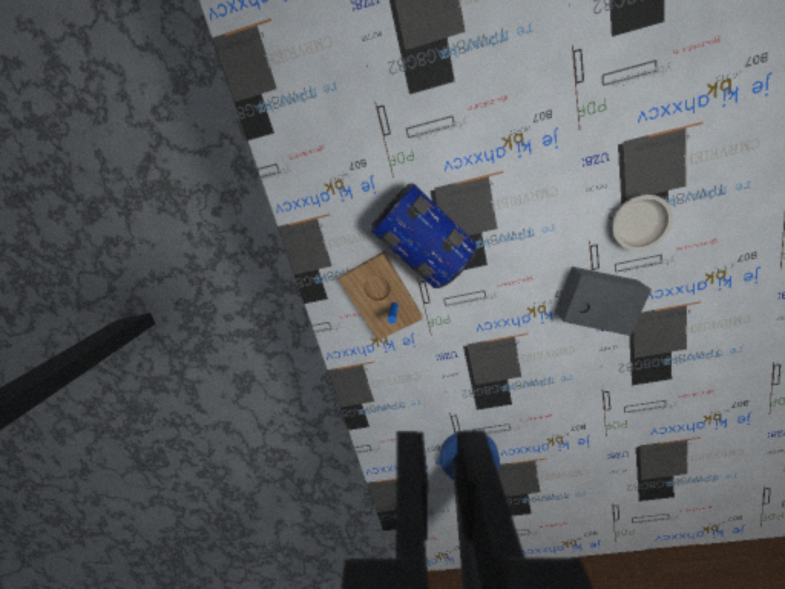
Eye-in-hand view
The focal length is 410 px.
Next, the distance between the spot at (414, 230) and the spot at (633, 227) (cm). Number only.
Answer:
27.3
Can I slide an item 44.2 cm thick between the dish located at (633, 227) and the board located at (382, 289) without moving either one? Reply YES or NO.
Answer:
NO
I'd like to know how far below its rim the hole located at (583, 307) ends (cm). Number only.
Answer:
0.6
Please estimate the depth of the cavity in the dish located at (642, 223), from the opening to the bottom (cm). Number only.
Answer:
1.3
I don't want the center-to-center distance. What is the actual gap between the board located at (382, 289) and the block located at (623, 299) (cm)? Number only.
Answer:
17.6
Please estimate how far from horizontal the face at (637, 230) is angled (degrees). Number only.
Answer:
1
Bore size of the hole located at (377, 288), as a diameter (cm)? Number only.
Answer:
3.5
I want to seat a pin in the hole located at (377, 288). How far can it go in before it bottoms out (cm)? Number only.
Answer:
1.0
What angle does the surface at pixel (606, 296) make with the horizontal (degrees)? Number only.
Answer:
0
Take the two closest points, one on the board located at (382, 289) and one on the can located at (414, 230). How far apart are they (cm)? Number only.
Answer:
2.2
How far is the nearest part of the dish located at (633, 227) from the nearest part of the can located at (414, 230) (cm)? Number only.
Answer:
16.3
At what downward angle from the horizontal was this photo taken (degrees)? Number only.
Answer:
69
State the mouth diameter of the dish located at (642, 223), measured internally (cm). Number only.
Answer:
5.6
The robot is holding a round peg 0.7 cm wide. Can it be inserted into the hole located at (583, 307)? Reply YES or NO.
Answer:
YES
